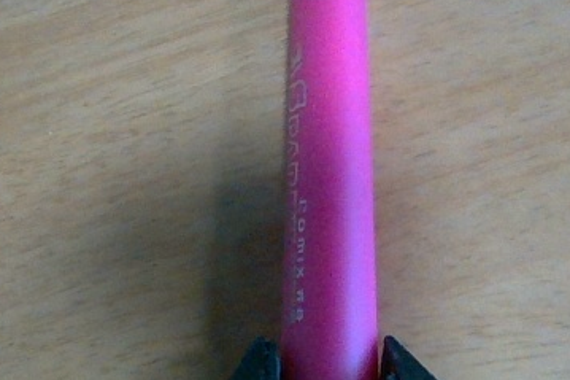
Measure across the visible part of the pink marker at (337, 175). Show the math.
Actual size ≈ 1.5 cm
Endpoints: (285, 175), (372, 175)
Size in the image = 372 − 285 = 87 px
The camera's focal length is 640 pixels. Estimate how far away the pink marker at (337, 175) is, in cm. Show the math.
Depth = focal length × actual size ÷ size in the image = 640 × 1.5 ÷ 87 = 11.0 cm
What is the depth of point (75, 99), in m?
0.137
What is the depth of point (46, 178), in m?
0.130
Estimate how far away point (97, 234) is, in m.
0.124
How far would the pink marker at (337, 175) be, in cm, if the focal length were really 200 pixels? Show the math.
Depth = focal length × actual size ÷ size in the image = 200 × 1.5 ÷ 87 = 3.4 cm
